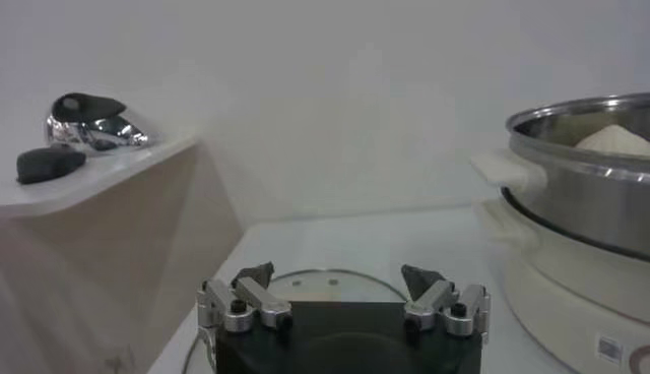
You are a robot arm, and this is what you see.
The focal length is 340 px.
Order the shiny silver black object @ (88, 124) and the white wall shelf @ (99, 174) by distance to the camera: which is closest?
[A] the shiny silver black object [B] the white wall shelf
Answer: [B]
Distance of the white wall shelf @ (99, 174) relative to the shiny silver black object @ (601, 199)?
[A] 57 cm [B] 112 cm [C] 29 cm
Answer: [A]
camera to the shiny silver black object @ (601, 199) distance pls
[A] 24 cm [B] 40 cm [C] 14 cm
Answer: [A]
